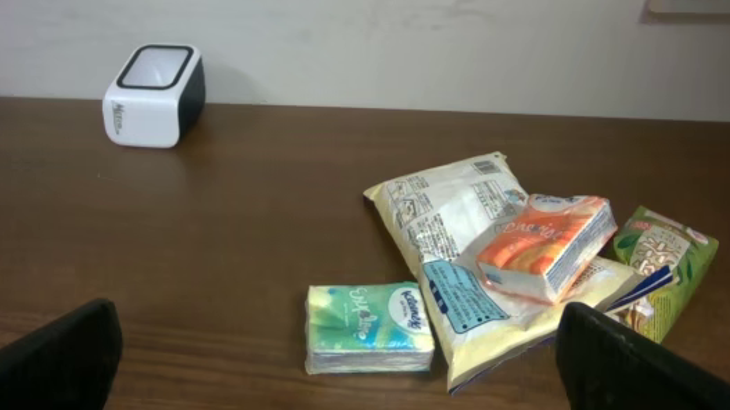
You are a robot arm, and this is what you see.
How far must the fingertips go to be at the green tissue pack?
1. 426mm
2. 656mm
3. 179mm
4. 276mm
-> 3. 179mm
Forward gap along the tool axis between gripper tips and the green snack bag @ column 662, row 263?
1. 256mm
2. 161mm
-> 2. 161mm
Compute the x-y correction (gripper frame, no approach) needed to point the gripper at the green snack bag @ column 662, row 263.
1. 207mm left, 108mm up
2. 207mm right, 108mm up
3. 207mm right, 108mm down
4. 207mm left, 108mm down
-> 3. 207mm right, 108mm down
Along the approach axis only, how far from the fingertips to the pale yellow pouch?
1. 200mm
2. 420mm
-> 1. 200mm
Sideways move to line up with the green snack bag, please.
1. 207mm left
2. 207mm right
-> 2. 207mm right
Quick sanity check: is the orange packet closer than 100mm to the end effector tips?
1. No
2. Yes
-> 1. No
